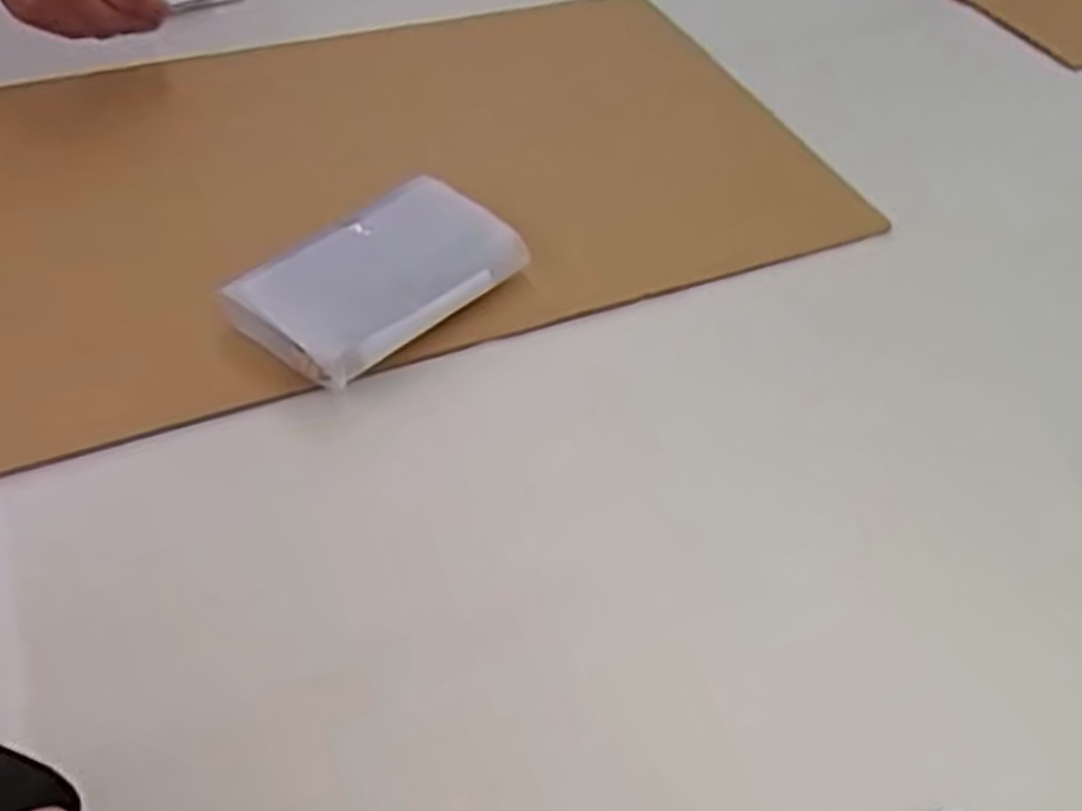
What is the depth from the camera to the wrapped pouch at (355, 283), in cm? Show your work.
Edges: (263, 348), (491, 211)
Real size across the line of sight ~ 14.7 cm
Size in the image = sqrt((491 - 263)**2 + (348 - 211)**2) = 266 px
Focal length ~ 940 px
Distance = focal length * real size / size in the image = 940 * 14.7 / 266 = 51.9 cm
